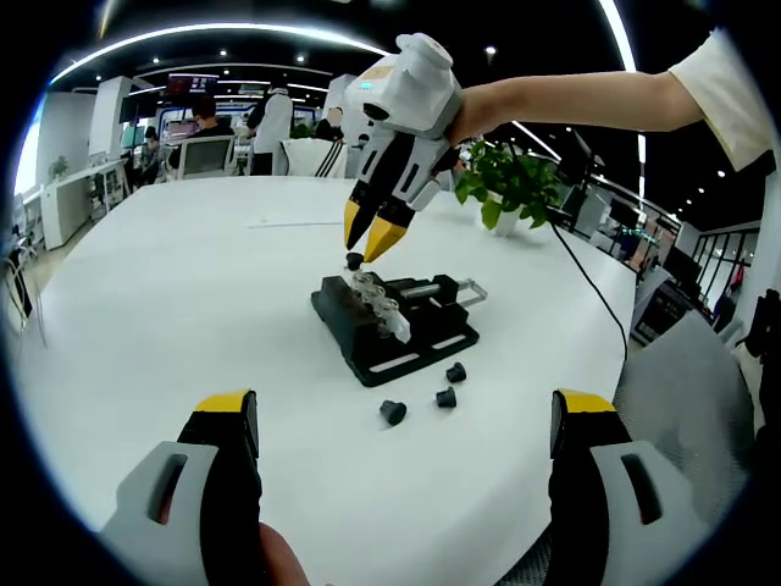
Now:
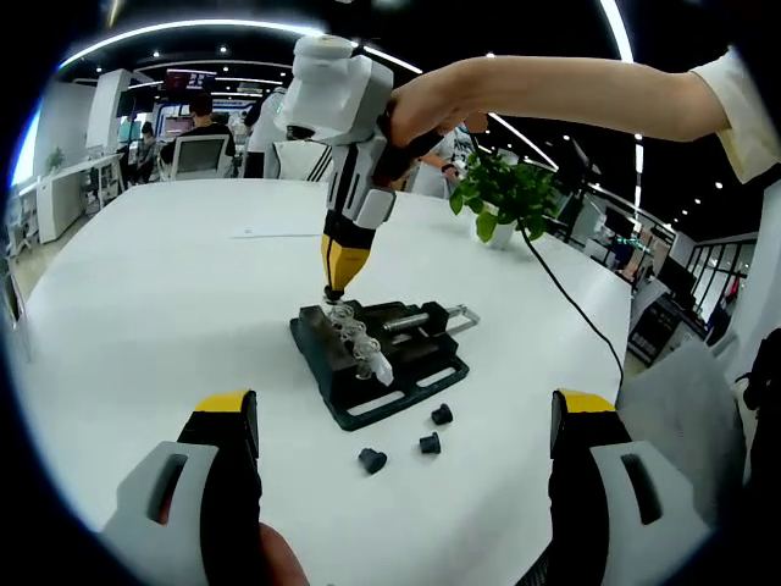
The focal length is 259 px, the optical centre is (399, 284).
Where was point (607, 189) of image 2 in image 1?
[611, 180]
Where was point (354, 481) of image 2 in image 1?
[374, 433]
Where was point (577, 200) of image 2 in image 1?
[581, 191]
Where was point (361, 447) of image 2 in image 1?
[382, 400]
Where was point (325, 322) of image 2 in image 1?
[346, 289]
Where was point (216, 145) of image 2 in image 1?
[222, 146]
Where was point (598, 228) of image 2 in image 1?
[604, 220]
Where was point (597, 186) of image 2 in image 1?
[601, 177]
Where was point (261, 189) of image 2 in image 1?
[273, 185]
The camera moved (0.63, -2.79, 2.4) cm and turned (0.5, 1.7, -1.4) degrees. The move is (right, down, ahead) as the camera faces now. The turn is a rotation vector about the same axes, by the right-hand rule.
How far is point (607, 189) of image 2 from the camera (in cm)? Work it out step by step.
Same point in image 1: (611, 180)
Lens distortion: too large to triangulate
Depth by eye ≈ 407.4 cm
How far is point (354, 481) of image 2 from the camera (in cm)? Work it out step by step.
Same point in image 1: (374, 433)
Lens distortion: too large to triangulate
Depth by eye ≈ 14.0 cm
